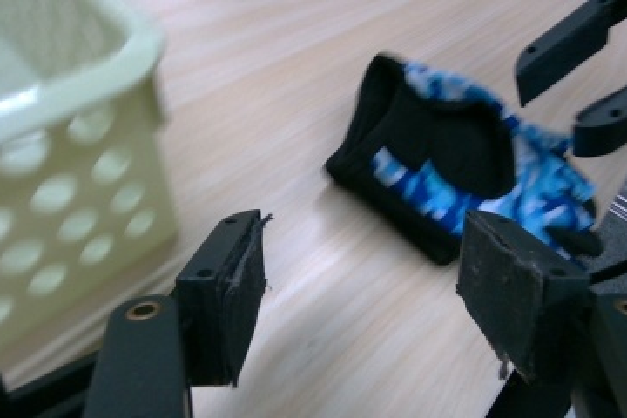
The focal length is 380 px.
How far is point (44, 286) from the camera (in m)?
0.112
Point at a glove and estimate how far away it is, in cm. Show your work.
Pixel: (439, 157)
Endpoints: (353, 115), (598, 252)
Size in the image = sqrt((598 - 353)^2 + (252 - 115)^2) = 281 px
Physical size: about 12.3 cm
Distance from the camera = focal length * physical size / size in the image = 380 * 12.3 / 281 = 16.6 cm
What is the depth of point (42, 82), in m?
0.183
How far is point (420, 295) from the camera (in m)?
0.152
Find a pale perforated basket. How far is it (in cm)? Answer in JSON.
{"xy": [70, 213], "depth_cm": 10.1}
